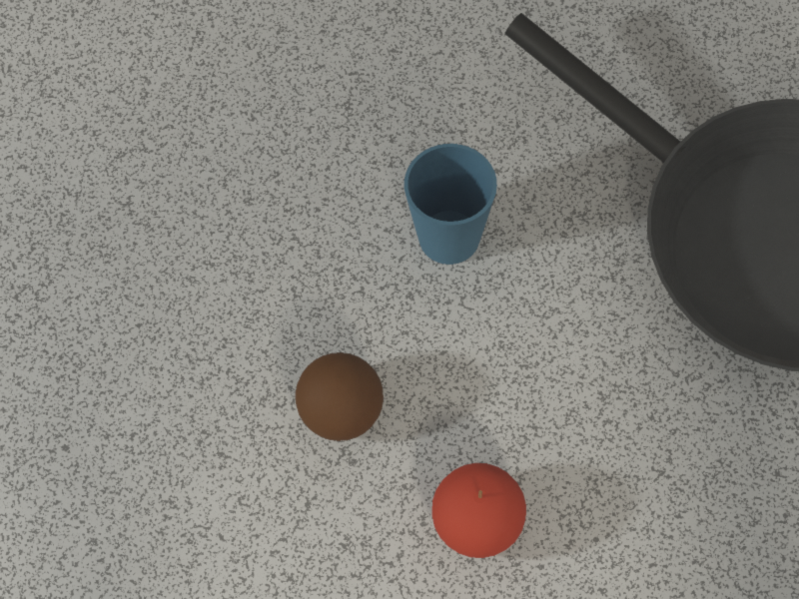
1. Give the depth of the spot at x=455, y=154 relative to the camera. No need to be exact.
approximately 1.3 m
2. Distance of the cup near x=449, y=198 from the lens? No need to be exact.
approximately 1.3 m
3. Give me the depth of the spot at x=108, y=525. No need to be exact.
approximately 1.3 m
